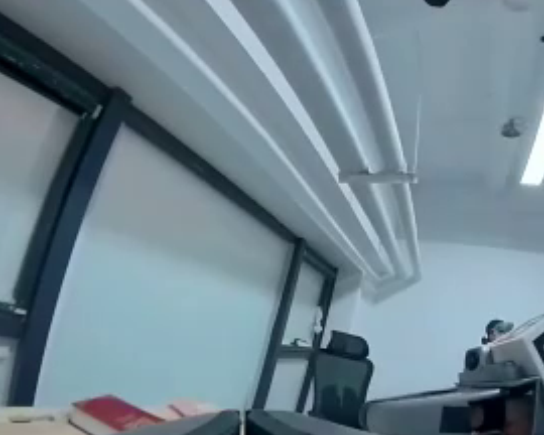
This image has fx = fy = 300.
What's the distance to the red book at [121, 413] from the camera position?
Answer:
Approx. 624 millimeters
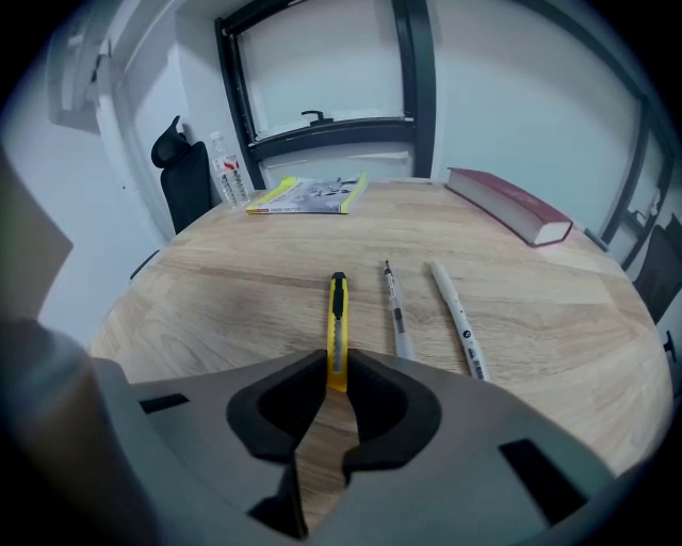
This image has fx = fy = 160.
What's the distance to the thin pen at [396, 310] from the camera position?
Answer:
Approx. 128 millimeters
